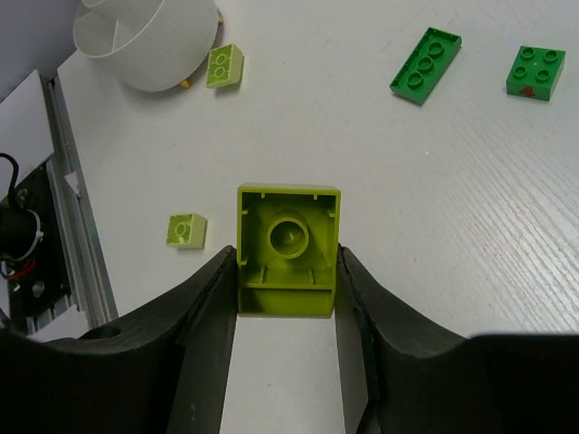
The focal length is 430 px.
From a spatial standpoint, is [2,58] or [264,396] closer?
[264,396]

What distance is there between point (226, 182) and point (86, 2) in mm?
237

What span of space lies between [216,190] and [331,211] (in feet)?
1.06

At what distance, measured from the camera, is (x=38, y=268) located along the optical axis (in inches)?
20.94

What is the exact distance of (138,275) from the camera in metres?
0.47

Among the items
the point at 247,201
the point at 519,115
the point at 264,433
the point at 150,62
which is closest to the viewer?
the point at 247,201

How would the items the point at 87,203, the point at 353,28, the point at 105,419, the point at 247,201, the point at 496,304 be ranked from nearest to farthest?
1. the point at 105,419
2. the point at 247,201
3. the point at 496,304
4. the point at 353,28
5. the point at 87,203

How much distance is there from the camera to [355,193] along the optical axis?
0.37 meters

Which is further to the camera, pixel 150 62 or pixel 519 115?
pixel 150 62

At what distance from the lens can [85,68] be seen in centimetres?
63.4

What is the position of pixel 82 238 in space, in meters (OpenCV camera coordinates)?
(-0.261, 0.027, 0.544)

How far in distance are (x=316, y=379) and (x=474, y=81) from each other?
0.904 feet

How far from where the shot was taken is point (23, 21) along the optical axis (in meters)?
0.63

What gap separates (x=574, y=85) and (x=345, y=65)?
0.642 ft

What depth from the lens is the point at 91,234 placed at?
1.757 ft

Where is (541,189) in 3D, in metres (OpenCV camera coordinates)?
(0.182, -0.020, 0.299)

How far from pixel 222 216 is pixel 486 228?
0.25 meters

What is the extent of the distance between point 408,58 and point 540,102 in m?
0.11

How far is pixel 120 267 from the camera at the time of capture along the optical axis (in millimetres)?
481

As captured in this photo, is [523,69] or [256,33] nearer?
[523,69]

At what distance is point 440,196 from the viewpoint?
33.2cm

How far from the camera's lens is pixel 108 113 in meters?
0.57

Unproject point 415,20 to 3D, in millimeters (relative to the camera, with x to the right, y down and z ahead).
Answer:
(118, -184, 387)
